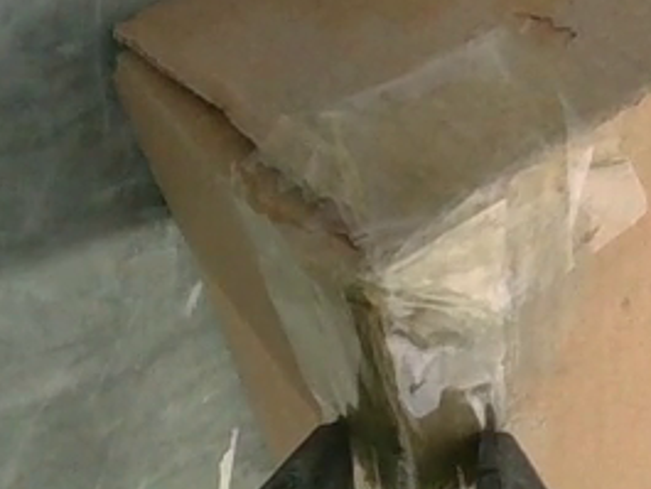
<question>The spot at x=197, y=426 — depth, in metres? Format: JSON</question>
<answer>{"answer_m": 0.199}</answer>
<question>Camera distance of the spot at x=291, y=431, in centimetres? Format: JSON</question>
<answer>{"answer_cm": 18.2}</answer>
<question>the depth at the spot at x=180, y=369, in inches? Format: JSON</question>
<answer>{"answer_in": 7.4}</answer>
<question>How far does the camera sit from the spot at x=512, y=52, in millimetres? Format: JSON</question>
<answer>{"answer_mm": 124}</answer>
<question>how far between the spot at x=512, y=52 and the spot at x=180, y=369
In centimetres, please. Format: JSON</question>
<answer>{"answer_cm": 9.2}</answer>
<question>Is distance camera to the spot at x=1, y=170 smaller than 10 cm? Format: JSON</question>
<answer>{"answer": false}</answer>
